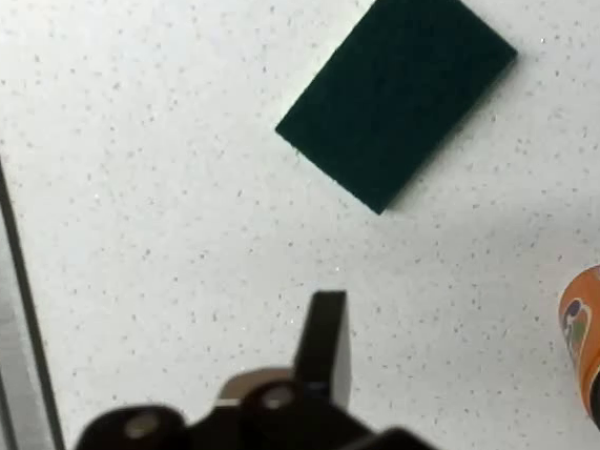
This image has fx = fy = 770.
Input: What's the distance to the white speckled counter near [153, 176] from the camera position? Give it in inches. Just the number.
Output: 17.4
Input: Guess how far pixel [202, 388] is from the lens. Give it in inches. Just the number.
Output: 18.4
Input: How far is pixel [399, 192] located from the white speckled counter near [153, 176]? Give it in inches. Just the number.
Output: 5.4
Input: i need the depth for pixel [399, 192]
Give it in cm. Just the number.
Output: 41.4
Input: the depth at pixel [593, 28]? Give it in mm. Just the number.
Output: 373
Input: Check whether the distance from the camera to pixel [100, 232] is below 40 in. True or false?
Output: True.
